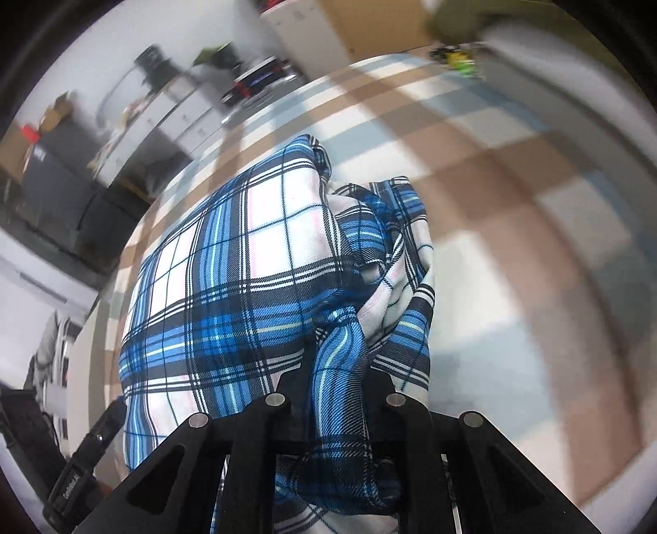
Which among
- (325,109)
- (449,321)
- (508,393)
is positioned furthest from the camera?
(325,109)

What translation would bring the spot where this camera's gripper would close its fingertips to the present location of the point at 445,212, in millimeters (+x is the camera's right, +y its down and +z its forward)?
(72, -84, 24)

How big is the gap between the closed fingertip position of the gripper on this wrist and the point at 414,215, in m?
0.088

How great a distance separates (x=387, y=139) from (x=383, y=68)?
26.6cm

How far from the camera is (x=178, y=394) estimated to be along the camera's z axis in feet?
0.349

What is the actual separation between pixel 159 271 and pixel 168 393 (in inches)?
3.30

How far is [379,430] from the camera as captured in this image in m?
0.062

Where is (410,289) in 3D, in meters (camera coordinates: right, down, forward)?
(0.036, 0.003, 0.118)

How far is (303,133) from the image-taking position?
11.54 inches

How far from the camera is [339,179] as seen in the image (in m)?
0.212

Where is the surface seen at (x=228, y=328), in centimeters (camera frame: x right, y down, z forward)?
(-4.7, 2.0, 10.2)

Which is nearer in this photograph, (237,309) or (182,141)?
(237,309)

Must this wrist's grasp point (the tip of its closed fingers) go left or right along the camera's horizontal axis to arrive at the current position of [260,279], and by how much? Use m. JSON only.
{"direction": "left", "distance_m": 0.033}

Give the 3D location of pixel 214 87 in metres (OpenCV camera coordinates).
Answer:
(-0.778, -1.255, 1.116)

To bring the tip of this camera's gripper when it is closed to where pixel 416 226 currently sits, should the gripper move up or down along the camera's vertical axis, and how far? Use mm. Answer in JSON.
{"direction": "up", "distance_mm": 69}

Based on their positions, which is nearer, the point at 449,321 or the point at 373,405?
the point at 373,405

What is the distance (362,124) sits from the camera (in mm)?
247

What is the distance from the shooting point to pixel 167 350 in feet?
0.376

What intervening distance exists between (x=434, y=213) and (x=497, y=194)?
51 millimetres

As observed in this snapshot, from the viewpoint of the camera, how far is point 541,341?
9.5 cm

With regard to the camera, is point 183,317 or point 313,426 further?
point 183,317

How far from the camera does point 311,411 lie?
0.069 metres

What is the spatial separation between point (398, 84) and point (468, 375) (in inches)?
14.58

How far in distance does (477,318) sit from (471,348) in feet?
0.054

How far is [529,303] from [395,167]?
0.483 feet

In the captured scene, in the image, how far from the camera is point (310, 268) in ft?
0.324

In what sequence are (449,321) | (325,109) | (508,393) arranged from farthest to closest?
(325,109), (449,321), (508,393)
